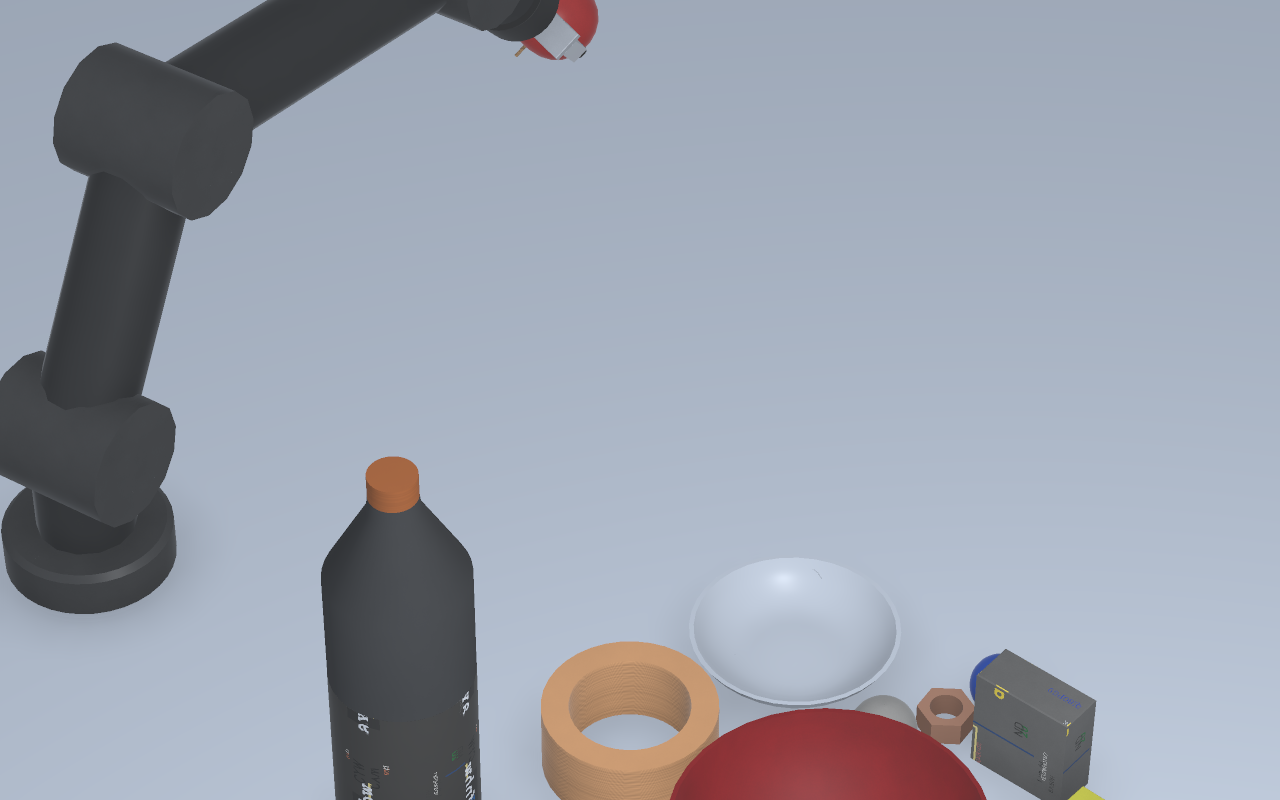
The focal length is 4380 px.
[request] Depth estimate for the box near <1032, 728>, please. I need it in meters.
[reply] About 2.67 meters.
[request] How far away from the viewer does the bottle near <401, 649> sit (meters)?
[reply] About 2.50 meters.
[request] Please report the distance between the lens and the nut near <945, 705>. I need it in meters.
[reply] About 2.76 meters.
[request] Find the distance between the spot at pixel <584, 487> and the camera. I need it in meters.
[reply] About 2.92 meters.
